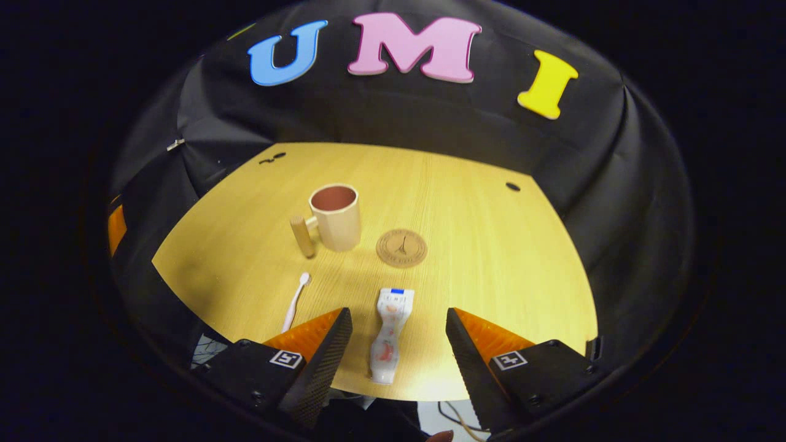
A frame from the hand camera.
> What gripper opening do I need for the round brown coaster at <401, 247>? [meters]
0.089m
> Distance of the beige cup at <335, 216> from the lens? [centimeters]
26.6cm
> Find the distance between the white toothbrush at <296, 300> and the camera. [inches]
9.7in
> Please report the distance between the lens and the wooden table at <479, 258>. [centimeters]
32.9cm
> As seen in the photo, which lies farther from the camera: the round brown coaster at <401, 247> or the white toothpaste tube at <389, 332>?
the round brown coaster
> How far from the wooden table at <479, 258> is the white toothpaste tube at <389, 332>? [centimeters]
21.6cm
